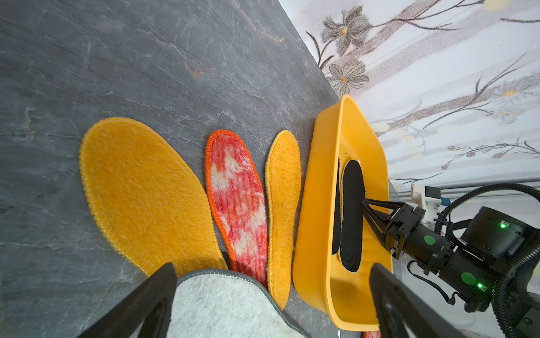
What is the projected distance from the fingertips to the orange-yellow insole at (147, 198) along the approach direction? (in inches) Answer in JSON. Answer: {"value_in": 2.6}
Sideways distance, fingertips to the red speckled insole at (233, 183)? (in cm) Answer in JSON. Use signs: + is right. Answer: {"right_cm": -4.8}
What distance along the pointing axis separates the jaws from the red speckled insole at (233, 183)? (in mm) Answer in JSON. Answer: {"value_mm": 126}
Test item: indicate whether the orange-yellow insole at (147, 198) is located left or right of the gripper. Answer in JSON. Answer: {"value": "left"}
